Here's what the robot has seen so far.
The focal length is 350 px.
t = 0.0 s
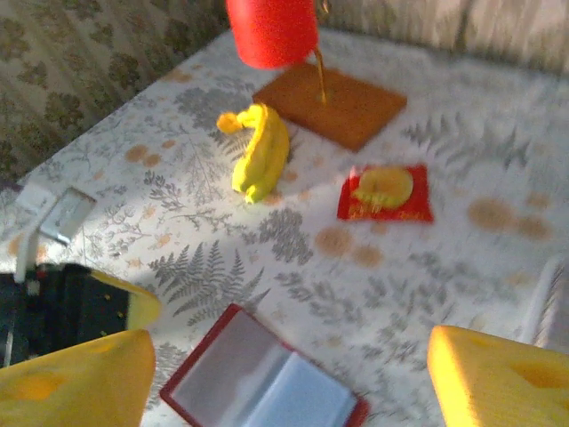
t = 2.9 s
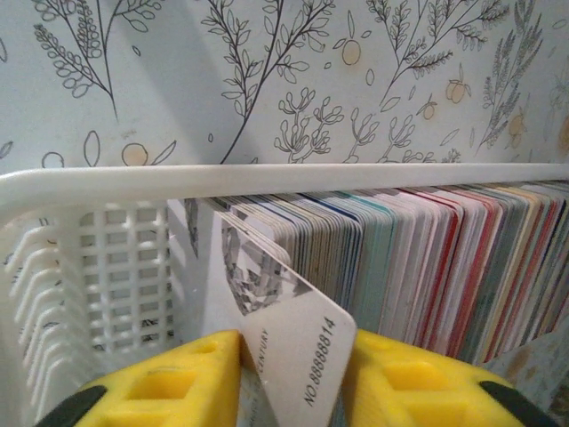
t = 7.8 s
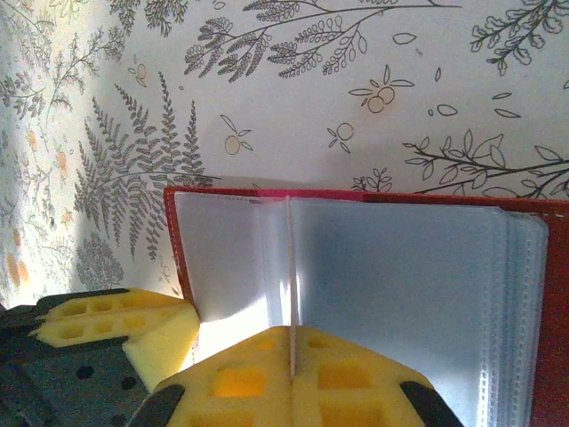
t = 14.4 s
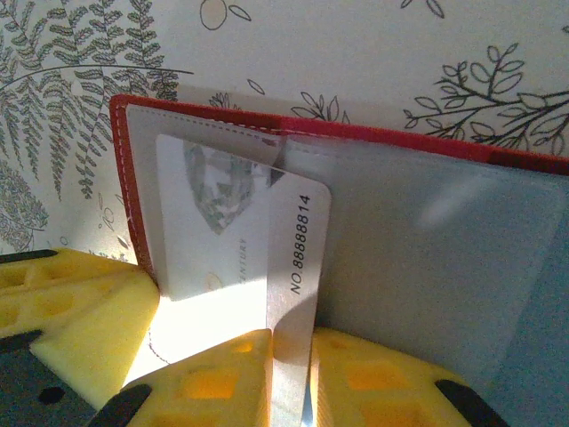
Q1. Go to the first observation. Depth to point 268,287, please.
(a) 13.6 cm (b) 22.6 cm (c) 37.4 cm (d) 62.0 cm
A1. c

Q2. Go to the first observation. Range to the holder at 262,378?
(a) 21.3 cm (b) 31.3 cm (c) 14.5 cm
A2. b

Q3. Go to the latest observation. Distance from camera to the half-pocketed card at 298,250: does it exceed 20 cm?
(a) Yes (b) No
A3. b

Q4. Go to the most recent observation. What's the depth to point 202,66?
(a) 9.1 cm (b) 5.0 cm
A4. a

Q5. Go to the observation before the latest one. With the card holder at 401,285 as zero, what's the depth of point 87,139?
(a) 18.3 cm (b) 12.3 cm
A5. b

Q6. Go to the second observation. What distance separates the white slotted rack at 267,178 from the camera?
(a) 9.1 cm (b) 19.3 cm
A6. a

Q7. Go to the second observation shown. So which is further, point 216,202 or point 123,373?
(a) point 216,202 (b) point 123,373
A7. a

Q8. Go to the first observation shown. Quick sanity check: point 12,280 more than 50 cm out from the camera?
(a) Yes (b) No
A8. b

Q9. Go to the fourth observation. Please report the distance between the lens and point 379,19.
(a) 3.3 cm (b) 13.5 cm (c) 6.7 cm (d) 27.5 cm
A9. c

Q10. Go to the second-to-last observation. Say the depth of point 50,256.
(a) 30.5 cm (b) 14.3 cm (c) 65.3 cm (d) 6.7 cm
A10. a

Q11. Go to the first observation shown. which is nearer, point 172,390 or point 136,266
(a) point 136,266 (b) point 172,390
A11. b

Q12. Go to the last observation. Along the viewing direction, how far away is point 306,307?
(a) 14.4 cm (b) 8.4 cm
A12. b

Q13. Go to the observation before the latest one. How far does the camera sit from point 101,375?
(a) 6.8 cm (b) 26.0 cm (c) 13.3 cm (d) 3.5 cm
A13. c

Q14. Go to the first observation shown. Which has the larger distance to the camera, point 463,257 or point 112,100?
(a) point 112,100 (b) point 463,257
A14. a

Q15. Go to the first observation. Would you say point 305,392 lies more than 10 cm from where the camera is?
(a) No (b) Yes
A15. b

